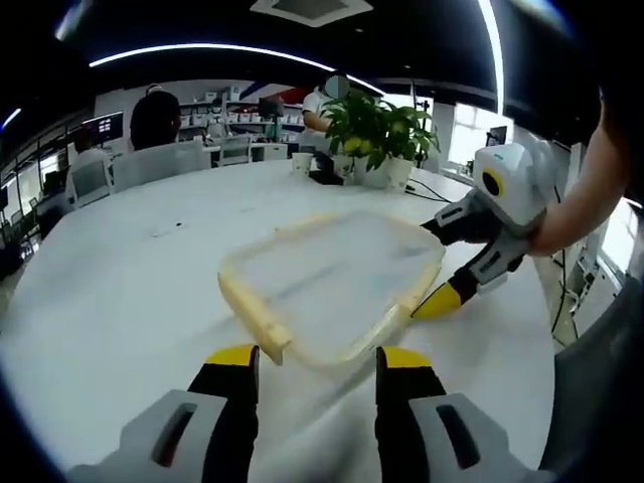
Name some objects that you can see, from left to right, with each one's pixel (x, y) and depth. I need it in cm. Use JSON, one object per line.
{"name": "gray office chair", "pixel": [234, 150], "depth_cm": 254.9}
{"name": "black computer monitor", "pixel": [269, 107], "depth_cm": 336.7}
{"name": "white cup", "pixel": [301, 162], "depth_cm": 65.4}
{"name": "green potted plant", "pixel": [381, 138], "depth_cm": 53.2}
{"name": "white cup", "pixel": [399, 170], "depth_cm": 57.7}

